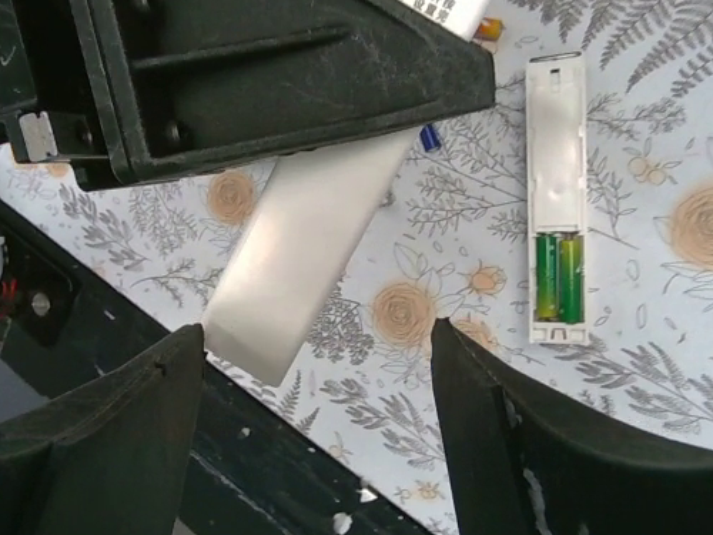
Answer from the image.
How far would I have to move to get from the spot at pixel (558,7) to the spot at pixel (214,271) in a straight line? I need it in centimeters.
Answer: 27.2cm
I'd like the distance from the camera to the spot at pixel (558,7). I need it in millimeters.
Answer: The camera is 311mm from the spot at pixel (558,7).
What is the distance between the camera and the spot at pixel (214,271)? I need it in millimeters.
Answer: Roughly 398mm from the viewpoint.
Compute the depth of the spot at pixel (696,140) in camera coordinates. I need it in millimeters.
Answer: Roughly 291mm from the viewpoint.
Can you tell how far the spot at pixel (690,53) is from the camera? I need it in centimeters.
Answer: It's 29.0cm away.
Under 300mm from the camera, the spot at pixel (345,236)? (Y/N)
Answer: Y
